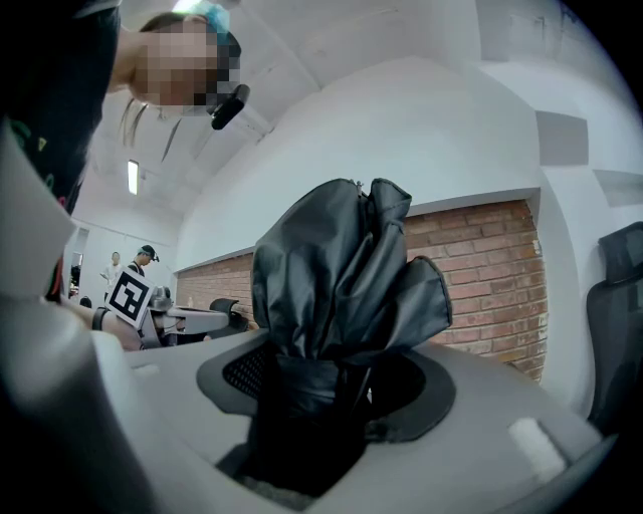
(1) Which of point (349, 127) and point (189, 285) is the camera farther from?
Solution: Point (189, 285), it's more distant.
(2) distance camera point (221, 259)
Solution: I'd estimate 1.37 m.
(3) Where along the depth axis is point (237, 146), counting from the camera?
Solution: Roughly 1.80 m from the viewpoint.
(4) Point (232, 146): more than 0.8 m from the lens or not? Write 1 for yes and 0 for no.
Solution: 1
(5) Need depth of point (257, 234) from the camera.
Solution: It's roughly 0.97 m from the lens.
